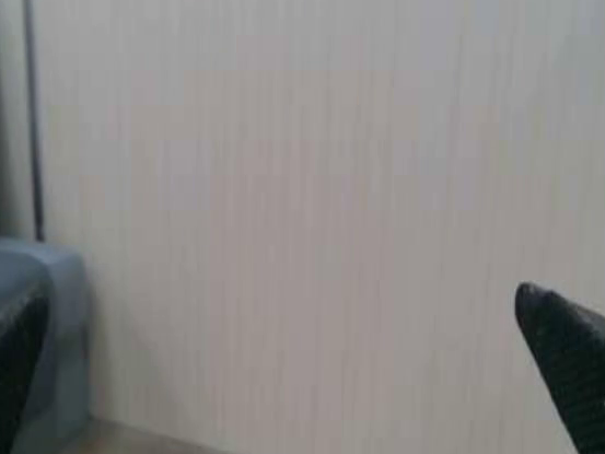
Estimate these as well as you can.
What's the camera depth reading for the spot at x=527, y=407? [metres]
Around 0.817 m.
What's the camera depth reading for the spot at x=437, y=397? [metres]
Around 0.853 m.
What's the camera depth reading for the spot at x=128, y=318? [metres]
Around 0.999 m.
What's the camera depth reading for the spot at x=149, y=188? [metres]
Around 0.943 m.
What's the camera depth reading for the spot at x=522, y=403? [metres]
Around 0.818 m.
